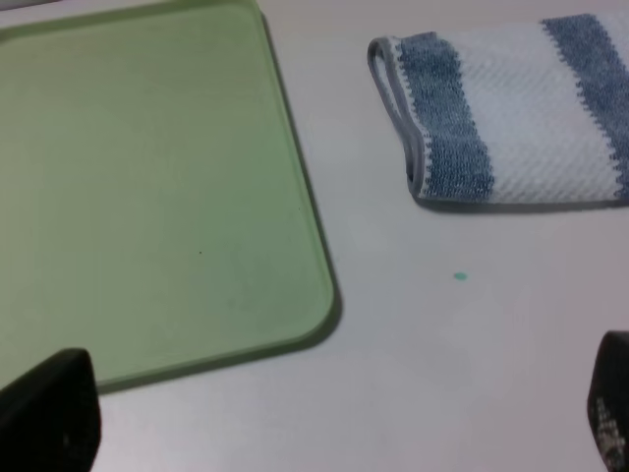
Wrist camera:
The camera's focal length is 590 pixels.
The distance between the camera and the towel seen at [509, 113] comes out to 18.1 inches.
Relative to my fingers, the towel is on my right.
